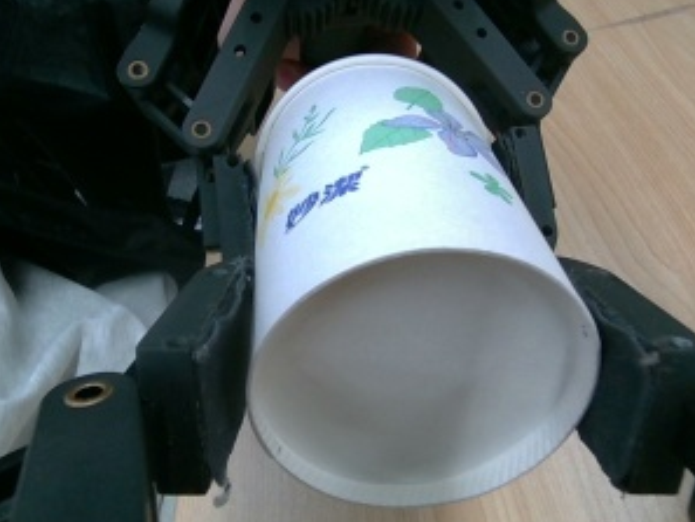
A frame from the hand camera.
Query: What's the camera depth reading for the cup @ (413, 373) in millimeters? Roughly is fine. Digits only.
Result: 74
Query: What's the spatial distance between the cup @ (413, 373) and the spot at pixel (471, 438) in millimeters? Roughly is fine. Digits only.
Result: 16
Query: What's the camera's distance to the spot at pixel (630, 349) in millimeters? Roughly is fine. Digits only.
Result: 68
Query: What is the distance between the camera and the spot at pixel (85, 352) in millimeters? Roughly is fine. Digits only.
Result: 262
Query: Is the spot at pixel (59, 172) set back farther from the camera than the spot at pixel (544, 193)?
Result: Yes.
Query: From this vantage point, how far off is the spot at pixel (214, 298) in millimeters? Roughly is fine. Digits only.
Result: 79
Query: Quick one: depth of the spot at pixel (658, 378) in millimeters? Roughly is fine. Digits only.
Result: 65
